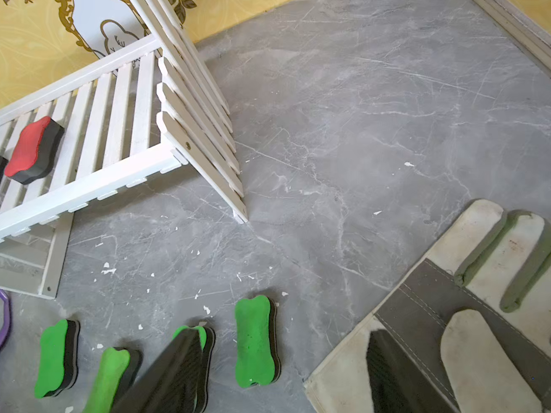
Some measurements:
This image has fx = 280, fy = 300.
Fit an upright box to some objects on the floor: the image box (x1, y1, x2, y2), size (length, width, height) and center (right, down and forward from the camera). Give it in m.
1. green sponge eraser: [34, 319, 79, 398]; [0.068, 0.038, 0.018]; [-0.250, 0.161, 0.343] m

